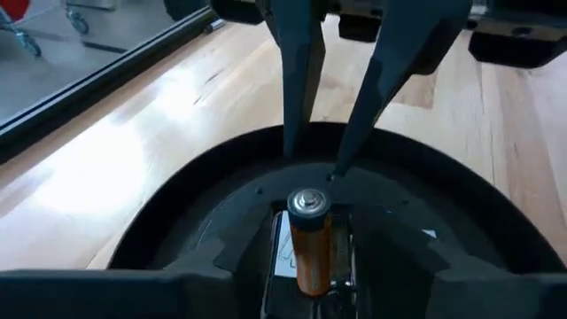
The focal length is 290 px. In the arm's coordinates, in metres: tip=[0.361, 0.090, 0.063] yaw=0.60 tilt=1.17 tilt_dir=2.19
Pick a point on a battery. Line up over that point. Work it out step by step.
Battery: pixel (307, 199)
Going straight down, the gripper lands at: (312, 212)
Offset right in the picture ~ -0.002 m
Offset up in the picture ~ -0.006 m (measured in the arm's xy plane; from this camera angle, the point appears above the landing spot)
Picture right, in the arm's axes = (cos(yaw), sin(yaw)) = (cos(0.60), sin(0.60)) = (0.825, 0.565)
Picture up, in the arm's axes = (-sin(yaw), cos(yaw)) = (-0.565, 0.825)
Move = offset right * picture right + offset up * picture up = -0.002 * (0.825, 0.565) + (-0.006) * (-0.565, 0.825) = (0.002, -0.006) m
Target = tip + move = (0.361, 0.090) + (0.002, -0.006) = (0.363, 0.084) m
Length of the move = sqrt(0.002**2 + (-0.006)**2) = 0.006 m
Already lined up (within 0.02 m)? 0.006 < 0.02, so yes
